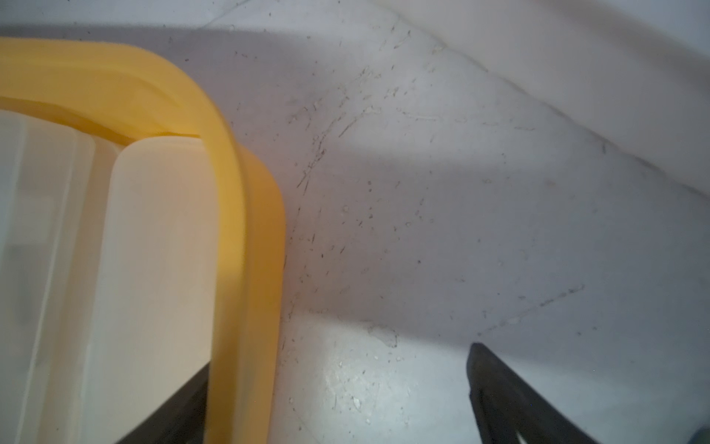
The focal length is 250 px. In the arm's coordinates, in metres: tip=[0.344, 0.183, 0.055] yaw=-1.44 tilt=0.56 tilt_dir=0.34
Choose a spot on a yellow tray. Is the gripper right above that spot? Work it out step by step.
Yellow tray: pixel (109, 90)
Where the gripper would land: (361, 324)
Gap right in the image ≈ -0.088 m
Gap up in the image ≈ 0.092 m
Image right, in the arm's axes = (cos(yaw), sin(yaw)) = (cos(-1.44), sin(-1.44)) = (0.130, -0.991)
Image up, in the arm's axes = (-sin(yaw), cos(yaw)) = (0.991, 0.130)
Move = gap right × image right + gap up × image up = -0.088 × (0.130, -0.991) + 0.092 × (0.991, 0.130) = (0.080, 0.099) m
Goal = tip + move = (0.344, 0.183) + (0.080, 0.099) = (0.424, 0.282) m
Length of the move = √(0.080² + 0.099²) = 0.127 m
Lined up (within 0.02 m)? 0.127 ≥ 0.02, so no
